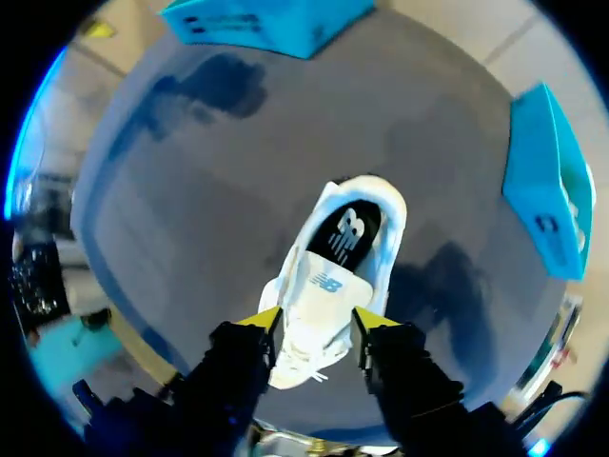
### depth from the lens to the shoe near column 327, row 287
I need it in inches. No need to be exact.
6 in.

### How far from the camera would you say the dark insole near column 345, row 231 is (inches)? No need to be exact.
8 in.

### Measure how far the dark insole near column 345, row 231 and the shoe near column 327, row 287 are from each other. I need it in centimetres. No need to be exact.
7 cm.

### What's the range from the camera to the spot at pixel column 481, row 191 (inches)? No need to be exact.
10 in.

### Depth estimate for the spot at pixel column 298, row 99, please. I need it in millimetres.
241 mm.

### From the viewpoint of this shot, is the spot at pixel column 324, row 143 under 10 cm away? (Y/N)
N.

